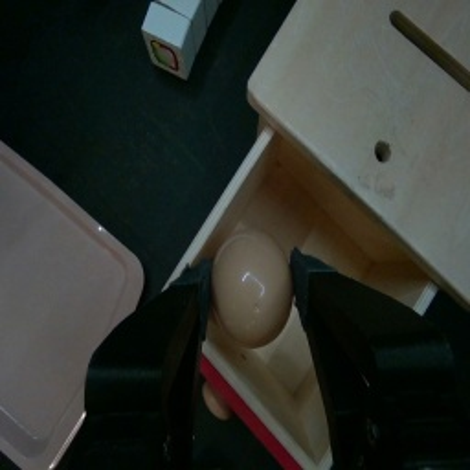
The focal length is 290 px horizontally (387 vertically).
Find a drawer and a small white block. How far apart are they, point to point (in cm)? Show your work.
Drawer: at (279, 191), depth ≈ 24.7 cm
Small white block: at (167, 33), depth ≈ 22.9 cm
Offset in the image plane ≈ 13.1 cm
Depth offset = 24.7 - 22.9 = 1.8 cm
Distance = sqrt(offset in the image plane^2 + depth offset^2) = sqrt(13.1^2 + 1.8^2) = 13.2 cm
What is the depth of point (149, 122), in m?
0.262
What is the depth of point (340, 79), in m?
0.150
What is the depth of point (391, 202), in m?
0.144
